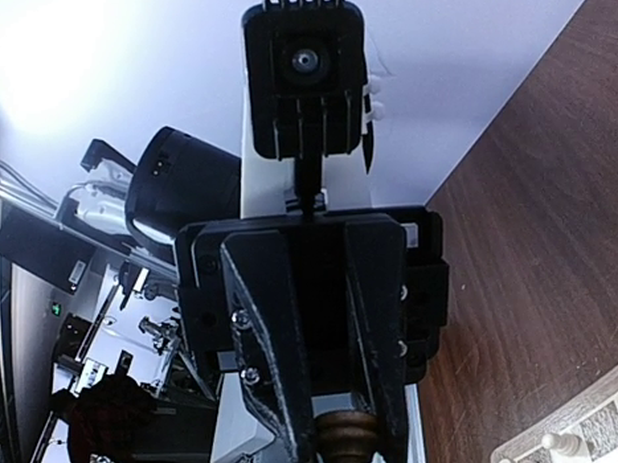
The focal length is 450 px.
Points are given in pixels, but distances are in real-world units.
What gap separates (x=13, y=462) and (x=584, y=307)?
5108 mm

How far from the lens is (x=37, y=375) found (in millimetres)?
3433

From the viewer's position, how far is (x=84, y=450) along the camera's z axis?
1.26 meters

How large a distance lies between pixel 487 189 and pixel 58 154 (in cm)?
67.2

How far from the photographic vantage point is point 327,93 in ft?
0.43

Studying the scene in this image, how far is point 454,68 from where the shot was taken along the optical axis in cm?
56.5

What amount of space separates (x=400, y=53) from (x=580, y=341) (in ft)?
1.41

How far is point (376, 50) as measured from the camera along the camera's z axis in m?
0.56

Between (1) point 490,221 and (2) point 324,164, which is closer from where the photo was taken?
(2) point 324,164

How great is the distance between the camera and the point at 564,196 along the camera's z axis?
0.39 m

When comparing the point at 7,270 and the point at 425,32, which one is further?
the point at 7,270

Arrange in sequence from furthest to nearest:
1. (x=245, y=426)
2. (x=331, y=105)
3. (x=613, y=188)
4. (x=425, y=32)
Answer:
(x=245, y=426), (x=425, y=32), (x=613, y=188), (x=331, y=105)

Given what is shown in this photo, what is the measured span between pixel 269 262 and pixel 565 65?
1.670ft

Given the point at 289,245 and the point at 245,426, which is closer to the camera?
the point at 289,245

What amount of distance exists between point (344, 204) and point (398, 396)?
0.09 meters

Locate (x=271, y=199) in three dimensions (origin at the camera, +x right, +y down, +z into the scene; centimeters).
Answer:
(-1.4, -1.3, 17.3)

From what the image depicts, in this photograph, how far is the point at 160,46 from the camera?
1.864 ft

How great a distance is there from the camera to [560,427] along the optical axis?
0.839 feet

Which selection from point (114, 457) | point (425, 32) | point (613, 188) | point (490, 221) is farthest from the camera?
point (114, 457)

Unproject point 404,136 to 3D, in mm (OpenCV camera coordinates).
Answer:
(138, -139, 636)

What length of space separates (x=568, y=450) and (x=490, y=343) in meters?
0.17

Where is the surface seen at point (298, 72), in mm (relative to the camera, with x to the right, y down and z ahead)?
(-3, -47, 128)

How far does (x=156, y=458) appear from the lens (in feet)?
4.08
